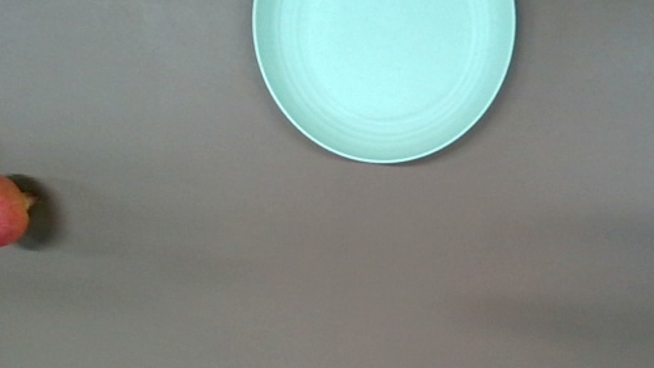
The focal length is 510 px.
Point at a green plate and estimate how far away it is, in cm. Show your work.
Pixel: (382, 45)
Opposite edges: (255, 52), (512, 52)
Apparent span = 512 − 255 = 257 px
Physical span ≈ 22.6 cm
Distance = focal length × physical span / apparent span = 510 × 22.6 / 257 = 44.8 cm
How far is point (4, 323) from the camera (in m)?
0.58
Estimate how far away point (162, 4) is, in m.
0.46
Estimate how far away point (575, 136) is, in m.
0.47
